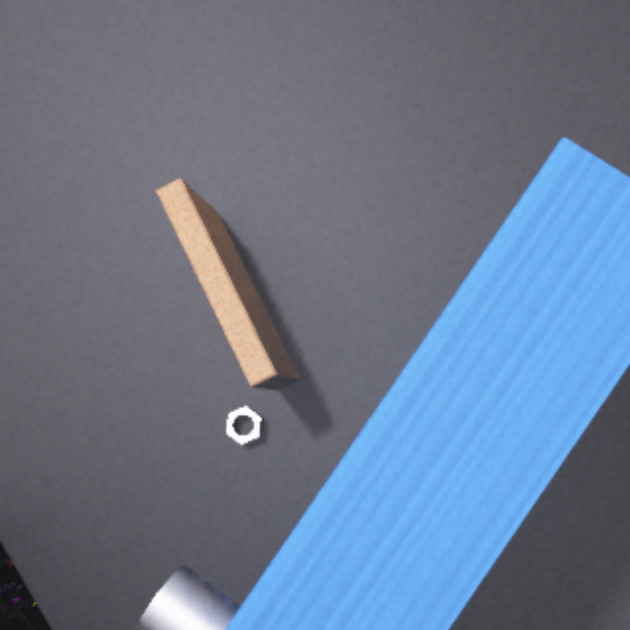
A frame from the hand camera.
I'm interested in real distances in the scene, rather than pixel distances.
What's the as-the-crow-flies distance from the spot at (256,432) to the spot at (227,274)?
70 millimetres
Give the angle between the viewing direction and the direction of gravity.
10 deg
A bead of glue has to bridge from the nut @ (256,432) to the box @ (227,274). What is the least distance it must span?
12 millimetres
